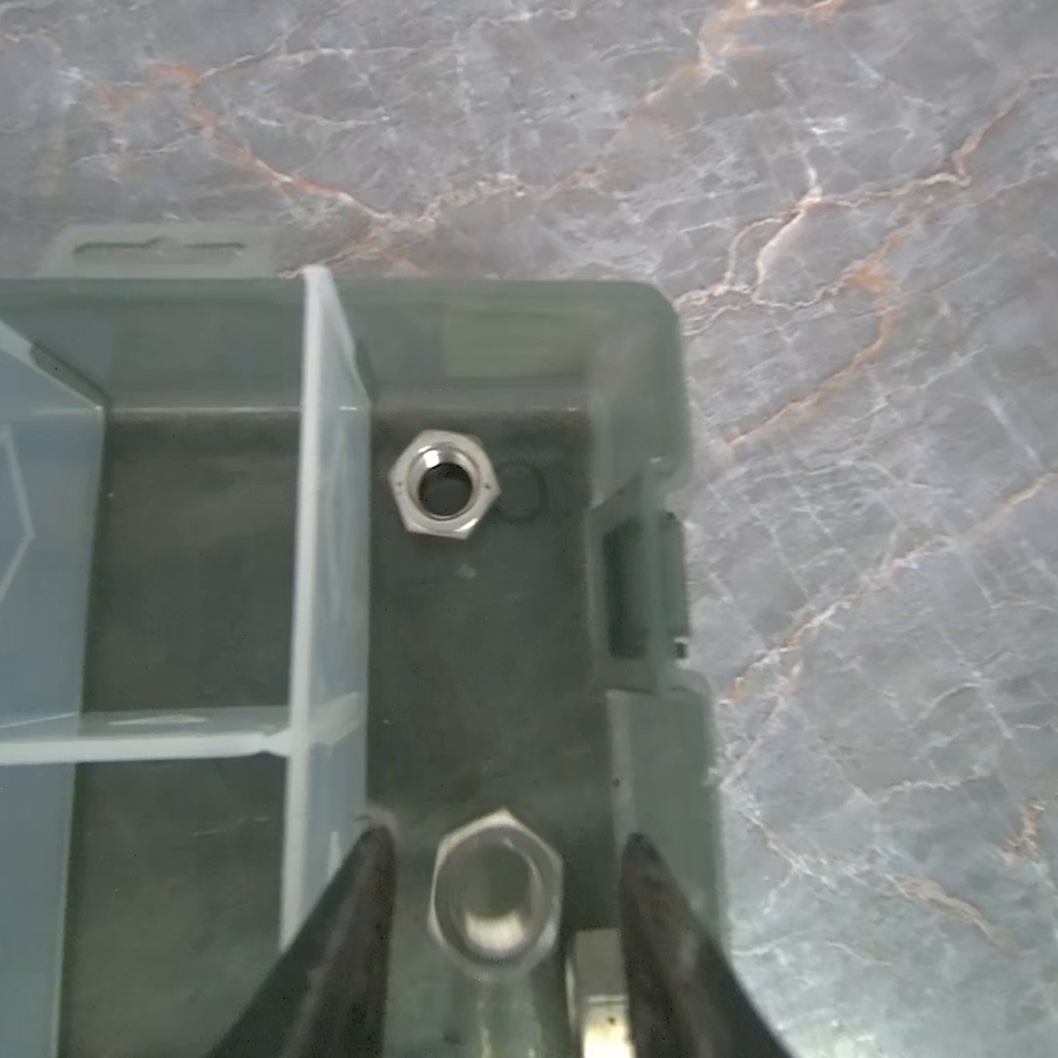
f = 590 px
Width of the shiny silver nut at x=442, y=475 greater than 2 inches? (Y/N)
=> N
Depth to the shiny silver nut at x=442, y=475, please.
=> Somewhere near 14.7 centimeters.
